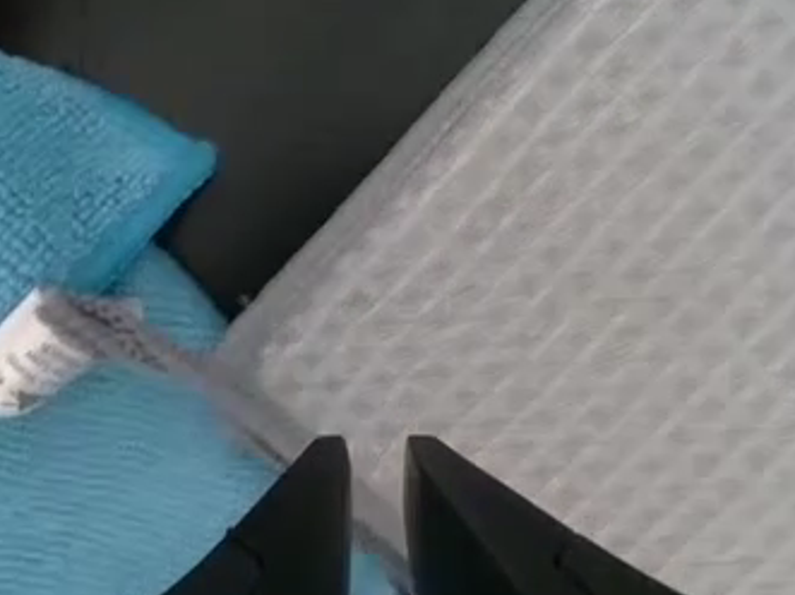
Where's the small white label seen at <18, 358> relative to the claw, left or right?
left
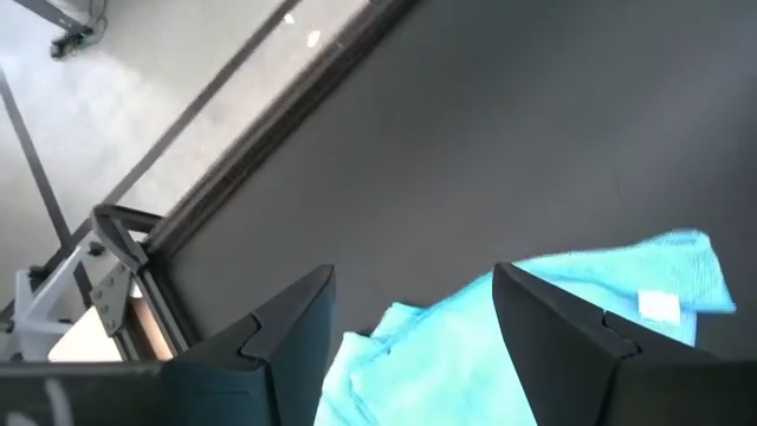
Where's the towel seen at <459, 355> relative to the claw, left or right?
right
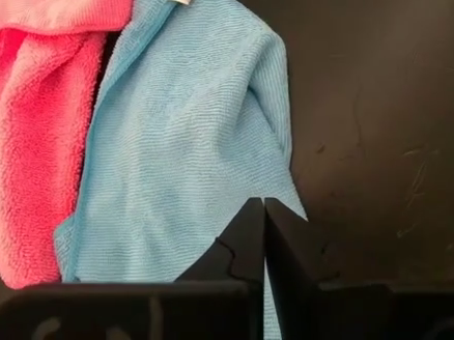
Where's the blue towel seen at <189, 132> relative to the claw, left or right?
left
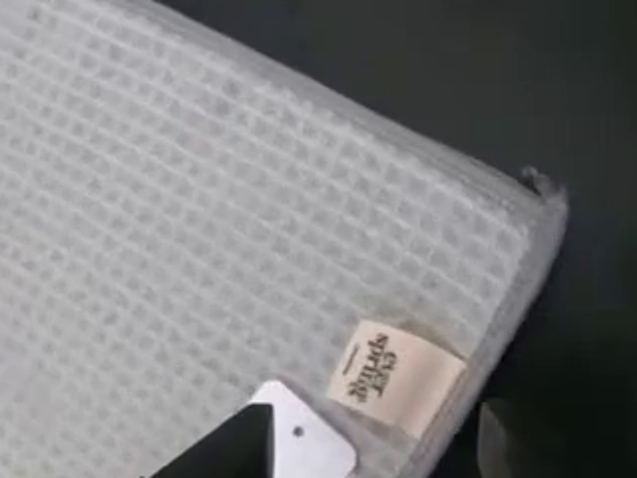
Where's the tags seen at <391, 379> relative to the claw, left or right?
right
